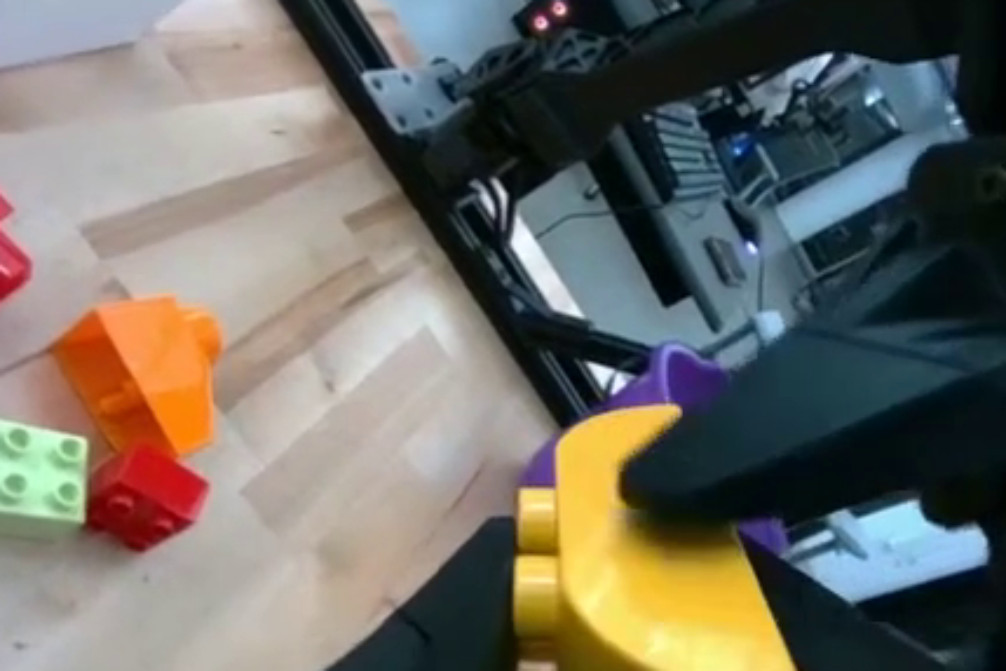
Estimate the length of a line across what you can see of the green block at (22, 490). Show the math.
True span ≈ 3.7 cm
Opposite edges: (16, 536), (32, 425)
Apparent span = √((32 − 16)² + (536 − 425)²) = 112 px
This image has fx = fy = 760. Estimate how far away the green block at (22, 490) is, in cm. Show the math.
Depth = focal length × true span / apparent span = 760 × 3.7 / 112 = 25.1 cm
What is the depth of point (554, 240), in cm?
99.6
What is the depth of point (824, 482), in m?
0.077
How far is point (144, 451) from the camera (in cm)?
26.7
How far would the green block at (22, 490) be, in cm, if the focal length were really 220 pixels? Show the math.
Depth = focal length × true span / apparent span = 220 × 3.7 / 112 = 7.3 cm
